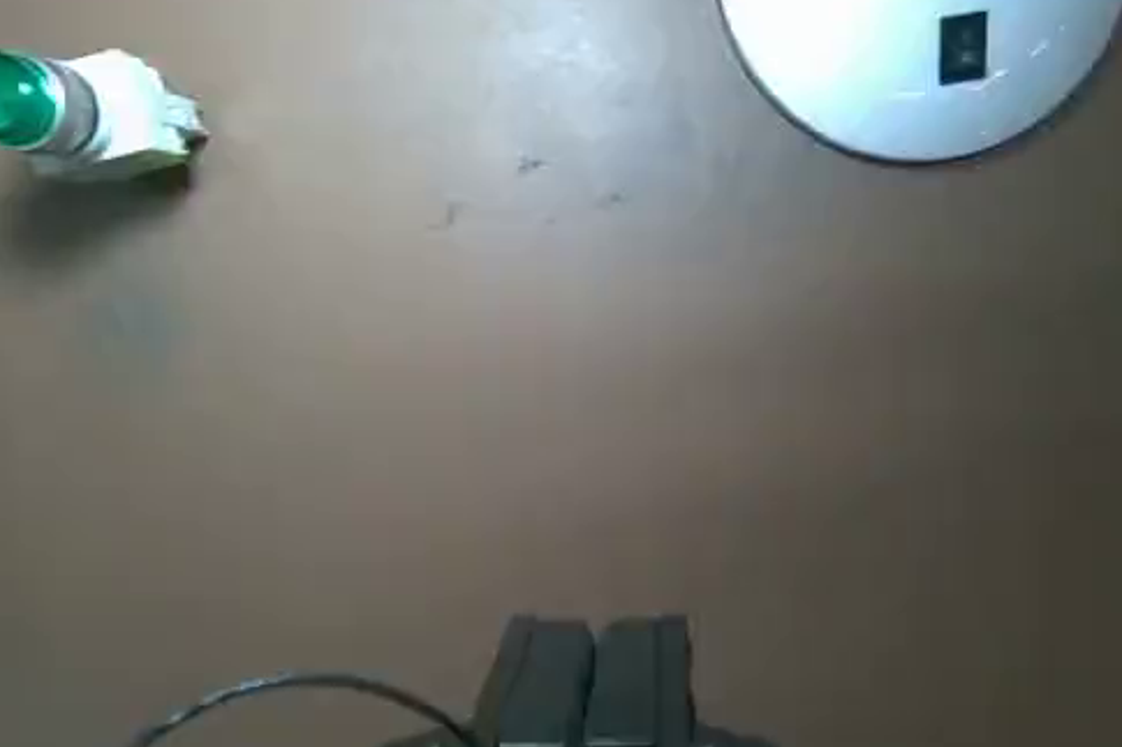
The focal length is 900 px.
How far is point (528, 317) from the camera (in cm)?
32.6
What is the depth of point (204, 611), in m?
0.343
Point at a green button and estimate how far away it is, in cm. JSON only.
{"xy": [8, 98], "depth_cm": 23.6}
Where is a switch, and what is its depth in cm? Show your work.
Position in the image: (961, 47)
Edges: (963, 15), (963, 82)
Size in the image = 82 - 15 = 67 px
True size ≈ 2.2 cm
Distance from the camera = focal length × true size / size in the image = 900 × 2.2 / 67 = 29.6 cm
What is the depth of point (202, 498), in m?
0.336
